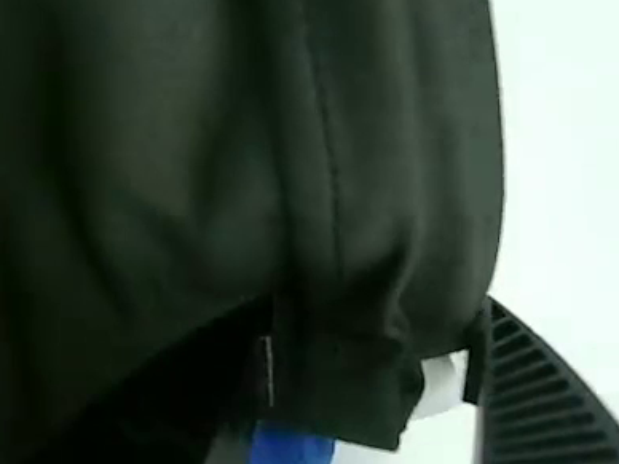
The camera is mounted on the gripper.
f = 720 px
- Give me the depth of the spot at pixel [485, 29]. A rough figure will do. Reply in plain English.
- 138 mm, roughly.
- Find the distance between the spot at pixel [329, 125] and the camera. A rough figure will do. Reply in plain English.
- Close to 133 mm.
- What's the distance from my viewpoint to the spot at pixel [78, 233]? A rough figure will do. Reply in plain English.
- Somewhere near 141 mm.
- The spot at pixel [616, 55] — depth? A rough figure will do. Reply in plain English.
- The spot at pixel [616, 55] sits about 146 mm away.
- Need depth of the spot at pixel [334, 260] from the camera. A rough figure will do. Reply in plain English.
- Approximately 135 mm.
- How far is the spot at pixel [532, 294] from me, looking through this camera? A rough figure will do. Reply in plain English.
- It's about 157 mm away.
